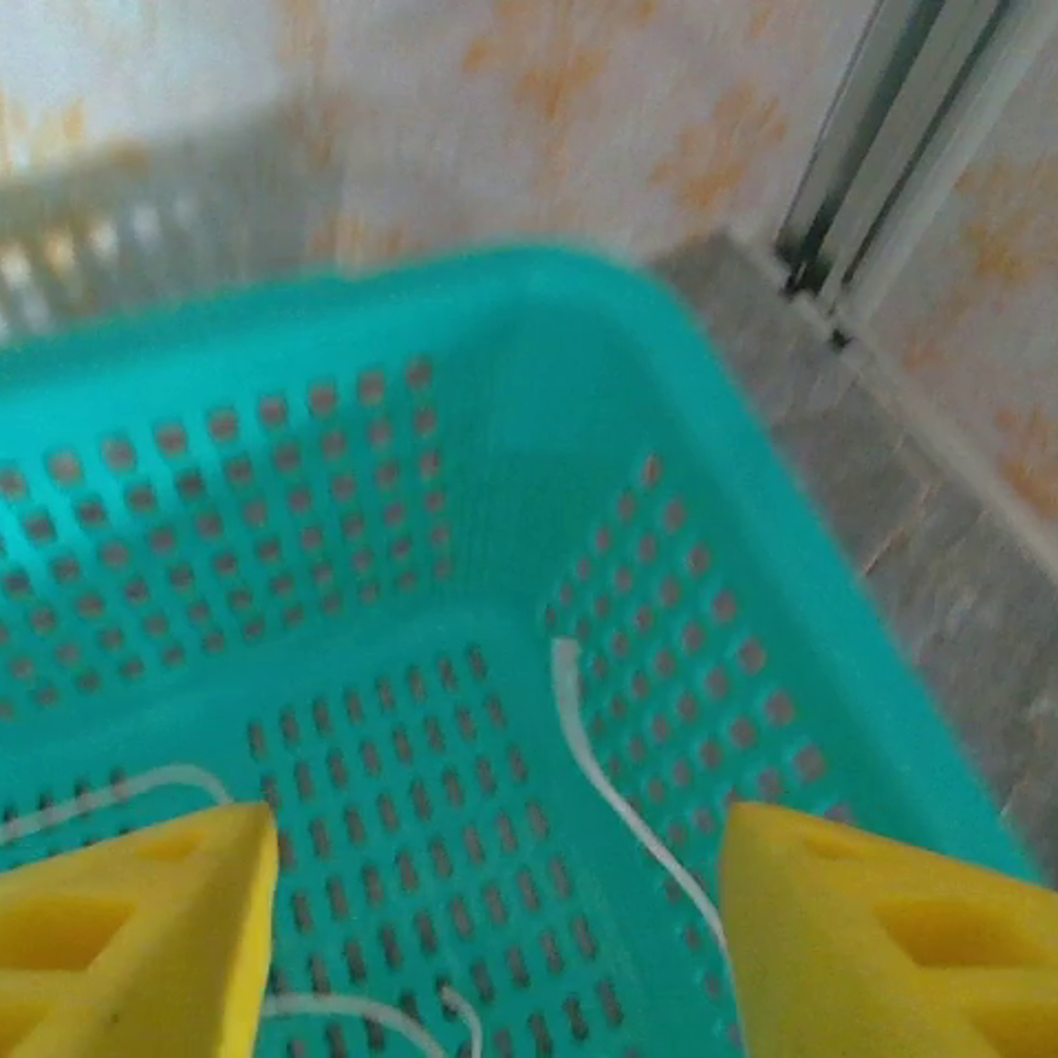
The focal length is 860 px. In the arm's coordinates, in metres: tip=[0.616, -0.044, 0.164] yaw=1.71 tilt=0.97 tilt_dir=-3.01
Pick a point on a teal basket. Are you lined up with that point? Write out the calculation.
Teal basket: pixel (276, 538)
Going straight down, the gripper lands at: (489, 936)
Offset right in the image ≈ -0.052 m
Offset up in the image ≈ 0.082 m
Image right, in the arm's axes = (cos(yaw), sin(yaw)) = (cos(1.71), sin(1.71)) = (-0.139, 0.990)
Image up, in the arm's axes = (-sin(yaw), cos(yaw)) = (-0.990, -0.139)
Move = offset right * image right + offset up * image up = -0.052 * (-0.139, 0.990) + 0.082 * (-0.990, -0.139) = (-0.074, -0.063) m
Goal = tip + move = (0.616, -0.044) + (-0.074, -0.063) = (0.542, -0.107) m
Distance to move = sqrt((-0.074)^2 + (-0.063)^2) = 0.097 m
Lined up (within 0.02 m)? 0.097 >= 0.02, so no
